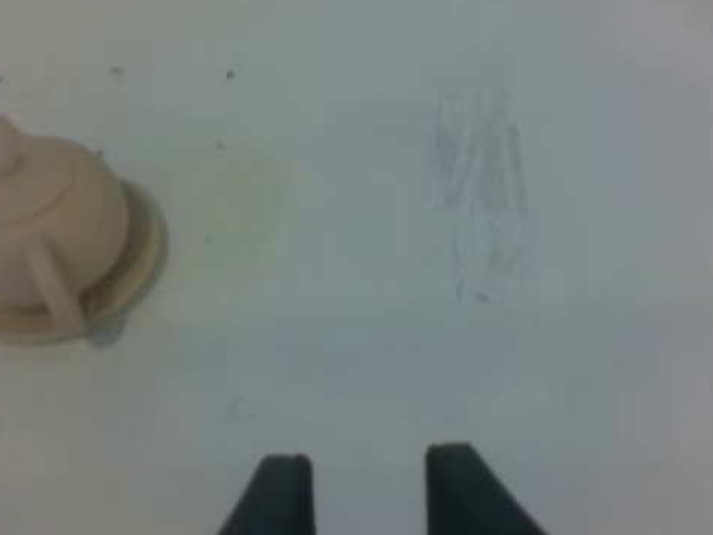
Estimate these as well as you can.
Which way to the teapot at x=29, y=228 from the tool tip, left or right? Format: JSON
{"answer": "left"}

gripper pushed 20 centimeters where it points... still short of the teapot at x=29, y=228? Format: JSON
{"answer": true}

